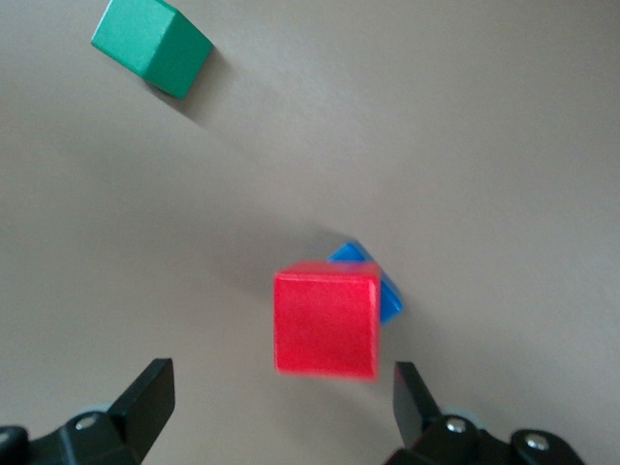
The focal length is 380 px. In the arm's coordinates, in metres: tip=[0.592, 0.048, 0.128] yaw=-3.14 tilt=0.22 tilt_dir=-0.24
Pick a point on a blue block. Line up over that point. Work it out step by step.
Blue block: pixel (352, 251)
Going straight down, the gripper lands at: (299, 352)
Offset right in the image ≈ 0.018 m
Offset up in the image ≈ 0.042 m
Image right, in the arm's axes = (cos(yaw), sin(yaw)) = (cos(-3.14), sin(-3.14)) = (-1.000, -0.002)
Image up, in the arm's axes = (-sin(yaw), cos(yaw)) = (0.002, -1.000)
Move = offset right * image right + offset up * image up = 0.018 * (-1.000, -0.002) + 0.042 * (0.002, -1.000) = (-0.018, -0.042) m
New position = tip + move = (0.592, 0.048) + (-0.018, -0.042) = (0.574, 0.006) m
Distance to move = sqrt((-0.018)^2 + (-0.042)^2) = 0.046 m
Lined up to begin with (within 0.02 m)? 0.046 >= 0.02, so no
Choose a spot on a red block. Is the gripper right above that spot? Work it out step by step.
Red block: pixel (325, 302)
Going straight down, the gripper lands at: (299, 352)
Offset right in the image ≈ 0.013 m
Offset up in the image ≈ 0.026 m
Image right, in the arm's axes = (cos(yaw), sin(yaw)) = (cos(-3.14), sin(-3.14)) = (-1.000, -0.002)
Image up, in the arm's axes = (-sin(yaw), cos(yaw)) = (0.002, -1.000)
Move = offset right * image right + offset up * image up = 0.013 * (-1.000, -0.002) + 0.026 * (0.002, -1.000) = (-0.013, -0.026) m
New position = tip + move = (0.592, 0.048) + (-0.013, -0.026) = (0.579, 0.022) m
Distance to move = sqrt((-0.013)^2 + (-0.026)^2) = 0.029 m
Lined up (within 0.02 m)? 0.029 >= 0.02, so no
